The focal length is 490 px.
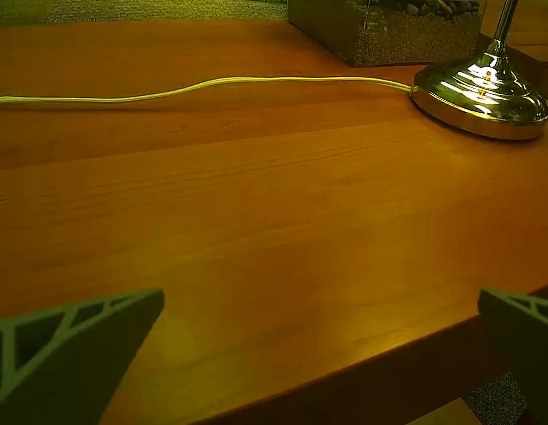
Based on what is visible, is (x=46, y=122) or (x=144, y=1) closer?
(x=46, y=122)

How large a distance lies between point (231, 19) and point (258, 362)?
0.57 metres

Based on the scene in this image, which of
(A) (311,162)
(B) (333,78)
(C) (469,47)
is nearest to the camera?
(A) (311,162)

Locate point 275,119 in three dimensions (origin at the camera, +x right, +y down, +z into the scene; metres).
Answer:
(0.001, -0.082, 0.440)

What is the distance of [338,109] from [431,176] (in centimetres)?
12.9

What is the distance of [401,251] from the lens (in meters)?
0.31

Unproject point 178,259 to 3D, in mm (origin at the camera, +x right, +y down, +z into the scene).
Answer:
(-55, 28, 287)

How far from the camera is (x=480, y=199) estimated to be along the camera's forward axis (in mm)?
368

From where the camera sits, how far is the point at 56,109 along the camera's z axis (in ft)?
1.34

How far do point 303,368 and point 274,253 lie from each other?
3.16 inches

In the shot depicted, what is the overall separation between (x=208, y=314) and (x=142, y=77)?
30.7 cm

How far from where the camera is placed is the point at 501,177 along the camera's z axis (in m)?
0.40

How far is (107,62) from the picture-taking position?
50.8 cm

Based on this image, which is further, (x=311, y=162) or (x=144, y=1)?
(x=144, y=1)

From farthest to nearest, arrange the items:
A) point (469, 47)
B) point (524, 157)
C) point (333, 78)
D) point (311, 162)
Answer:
1. point (469, 47)
2. point (333, 78)
3. point (524, 157)
4. point (311, 162)

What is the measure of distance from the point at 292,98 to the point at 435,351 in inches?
11.54

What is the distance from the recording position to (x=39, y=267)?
0.27 metres

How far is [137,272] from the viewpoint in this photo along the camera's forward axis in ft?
0.90

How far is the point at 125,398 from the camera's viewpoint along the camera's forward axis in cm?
21.5

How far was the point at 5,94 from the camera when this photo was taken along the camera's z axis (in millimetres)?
422

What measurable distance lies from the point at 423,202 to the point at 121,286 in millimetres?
219

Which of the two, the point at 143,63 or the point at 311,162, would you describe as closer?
the point at 311,162

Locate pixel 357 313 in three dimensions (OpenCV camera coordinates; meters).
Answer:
(0.045, 0.056, 0.266)
